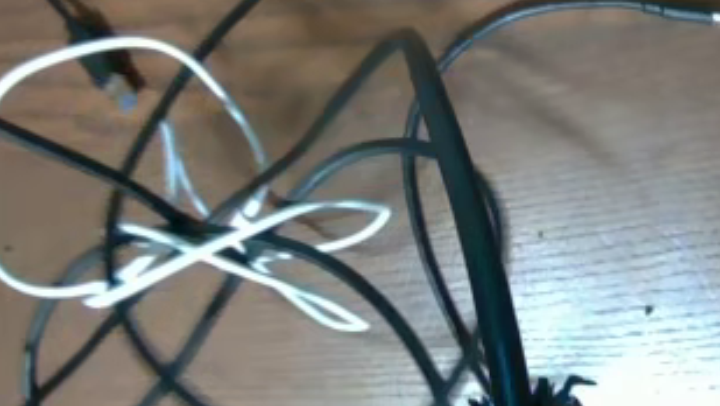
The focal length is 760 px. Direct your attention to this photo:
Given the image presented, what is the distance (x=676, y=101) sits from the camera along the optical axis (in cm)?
26.7

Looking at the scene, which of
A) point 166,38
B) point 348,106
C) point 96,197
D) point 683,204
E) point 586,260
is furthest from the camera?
point 96,197

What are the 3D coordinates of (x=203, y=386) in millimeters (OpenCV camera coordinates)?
(-74, 90, 393)

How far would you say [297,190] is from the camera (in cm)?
34.6

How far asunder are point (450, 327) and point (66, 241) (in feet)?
0.66

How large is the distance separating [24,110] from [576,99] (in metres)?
0.27

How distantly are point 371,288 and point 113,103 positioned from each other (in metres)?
0.15

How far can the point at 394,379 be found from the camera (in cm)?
34.6

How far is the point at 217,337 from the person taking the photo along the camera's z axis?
0.38 m

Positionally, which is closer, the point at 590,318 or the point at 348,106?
the point at 590,318

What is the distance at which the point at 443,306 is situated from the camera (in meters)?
0.33

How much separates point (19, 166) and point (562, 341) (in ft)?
0.92

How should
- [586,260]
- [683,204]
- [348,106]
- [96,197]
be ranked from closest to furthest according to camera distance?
[683,204] < [586,260] < [348,106] < [96,197]

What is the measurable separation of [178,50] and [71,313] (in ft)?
0.51

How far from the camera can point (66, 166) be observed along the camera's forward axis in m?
0.40

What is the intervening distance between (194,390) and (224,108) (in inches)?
5.65

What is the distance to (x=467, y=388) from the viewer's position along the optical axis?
332mm

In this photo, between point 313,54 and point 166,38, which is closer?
point 313,54

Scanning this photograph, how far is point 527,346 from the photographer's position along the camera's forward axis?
31.6cm

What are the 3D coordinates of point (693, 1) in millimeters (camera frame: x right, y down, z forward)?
(121, -74, 257)

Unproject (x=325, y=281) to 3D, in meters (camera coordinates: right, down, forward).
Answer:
(-0.014, 0.035, 0.350)

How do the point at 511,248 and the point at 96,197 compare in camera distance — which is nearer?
the point at 511,248

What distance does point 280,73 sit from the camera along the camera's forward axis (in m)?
0.34
